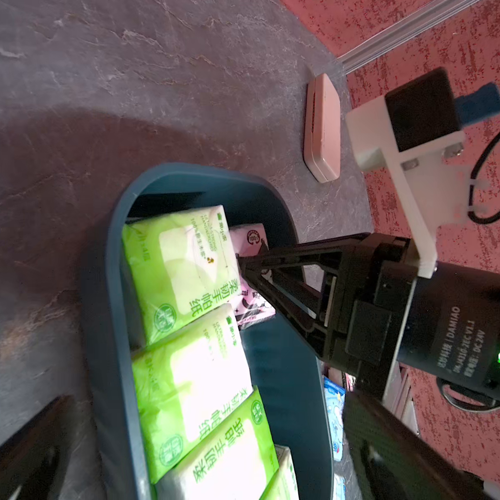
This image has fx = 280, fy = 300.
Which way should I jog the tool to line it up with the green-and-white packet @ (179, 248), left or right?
Left.
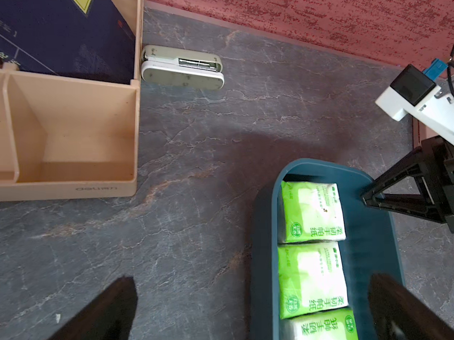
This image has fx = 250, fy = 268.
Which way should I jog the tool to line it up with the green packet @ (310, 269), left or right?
Right.
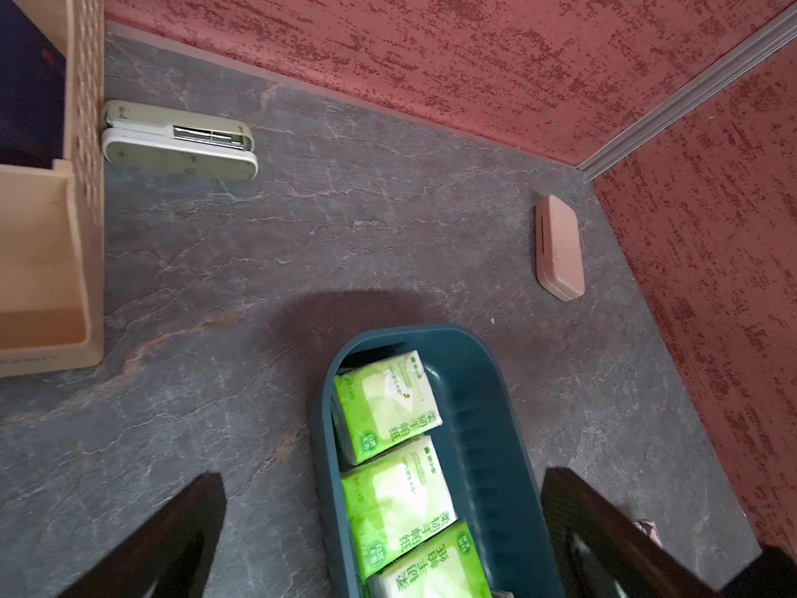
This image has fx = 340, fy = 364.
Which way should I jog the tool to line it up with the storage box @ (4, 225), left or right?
Left.
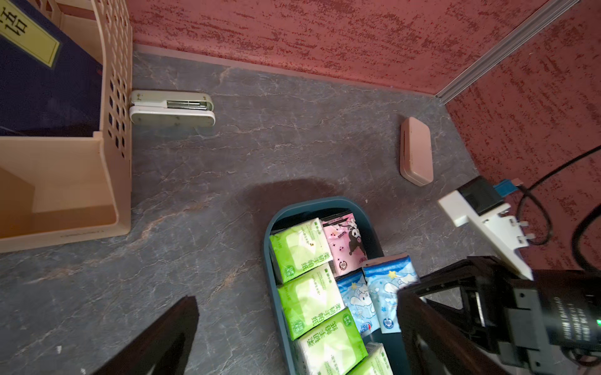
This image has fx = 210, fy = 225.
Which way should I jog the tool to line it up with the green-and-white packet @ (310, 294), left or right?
Right.
